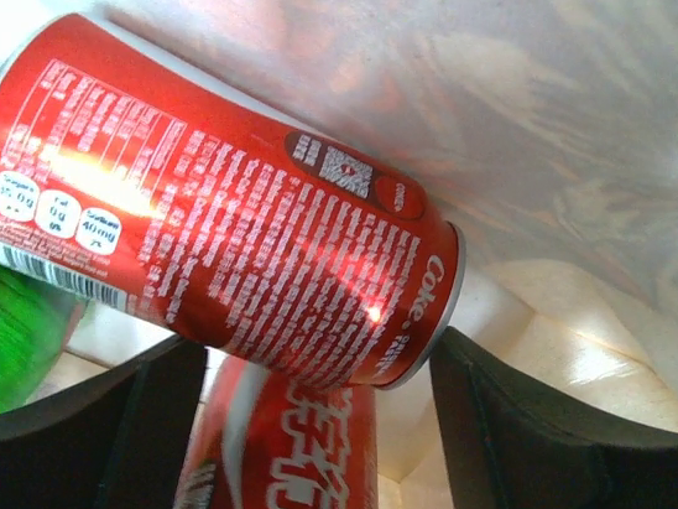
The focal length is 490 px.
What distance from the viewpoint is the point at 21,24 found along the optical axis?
0.132 m

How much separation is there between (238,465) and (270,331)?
32mm

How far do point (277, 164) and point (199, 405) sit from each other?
0.252ft

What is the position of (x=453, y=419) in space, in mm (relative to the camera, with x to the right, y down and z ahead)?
(29, 42, 122)

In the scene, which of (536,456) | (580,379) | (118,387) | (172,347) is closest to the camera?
(536,456)

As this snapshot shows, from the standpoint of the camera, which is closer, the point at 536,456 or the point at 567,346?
the point at 536,456

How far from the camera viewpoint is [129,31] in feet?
0.381

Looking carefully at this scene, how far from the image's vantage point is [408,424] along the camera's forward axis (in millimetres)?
194

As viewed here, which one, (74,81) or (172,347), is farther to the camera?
(172,347)

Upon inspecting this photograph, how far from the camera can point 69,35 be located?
0.099 metres

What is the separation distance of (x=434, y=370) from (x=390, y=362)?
0.117 feet

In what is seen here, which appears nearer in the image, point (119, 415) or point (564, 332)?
point (119, 415)

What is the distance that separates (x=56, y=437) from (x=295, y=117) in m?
0.086

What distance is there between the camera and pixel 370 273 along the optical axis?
0.107m

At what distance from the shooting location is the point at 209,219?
0.325 ft

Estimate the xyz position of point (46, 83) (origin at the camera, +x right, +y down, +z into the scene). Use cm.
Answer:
(-5.7, -3.3, 9.5)

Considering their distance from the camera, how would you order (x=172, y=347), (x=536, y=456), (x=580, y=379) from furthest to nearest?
1. (x=580, y=379)
2. (x=172, y=347)
3. (x=536, y=456)

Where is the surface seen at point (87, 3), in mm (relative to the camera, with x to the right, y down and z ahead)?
(-61, -60, 119)

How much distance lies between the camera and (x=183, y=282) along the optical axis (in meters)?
0.102

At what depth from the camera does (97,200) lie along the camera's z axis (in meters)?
0.096

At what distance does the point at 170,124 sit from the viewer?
100 mm

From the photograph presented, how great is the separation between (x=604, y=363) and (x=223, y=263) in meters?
0.116

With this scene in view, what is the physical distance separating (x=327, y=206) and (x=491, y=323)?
0.092 meters
